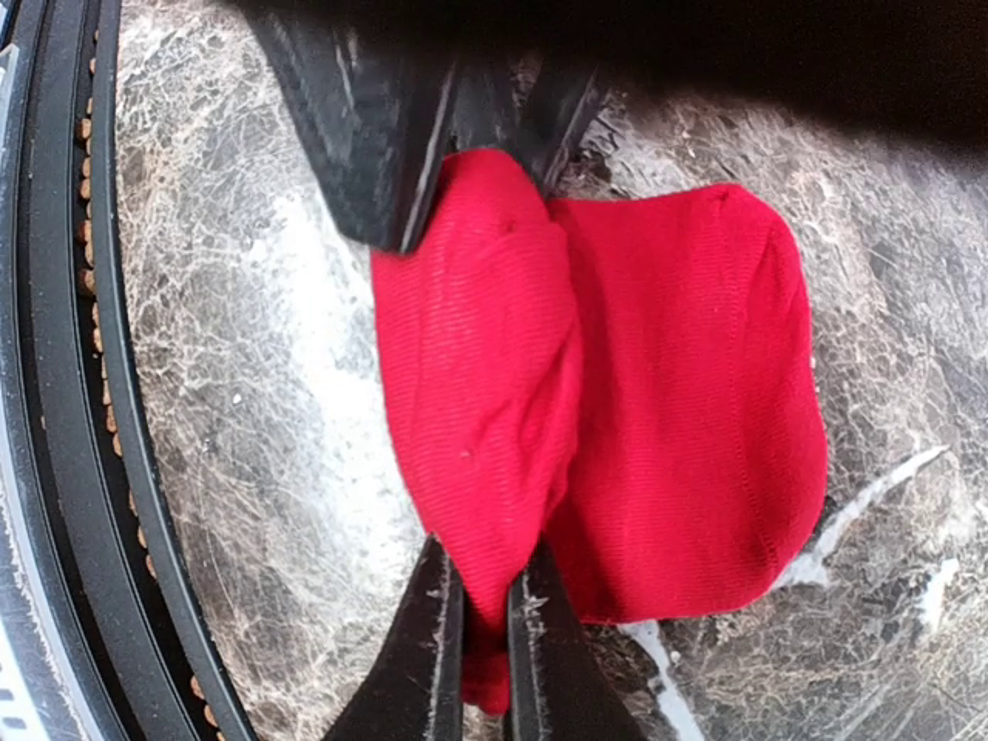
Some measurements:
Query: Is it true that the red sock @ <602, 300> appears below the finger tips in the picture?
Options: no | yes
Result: no
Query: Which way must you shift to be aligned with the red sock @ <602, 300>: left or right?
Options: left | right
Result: right
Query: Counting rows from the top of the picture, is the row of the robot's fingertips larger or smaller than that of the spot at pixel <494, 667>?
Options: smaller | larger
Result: smaller
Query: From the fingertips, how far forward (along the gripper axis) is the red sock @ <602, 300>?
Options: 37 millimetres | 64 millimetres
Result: 37 millimetres
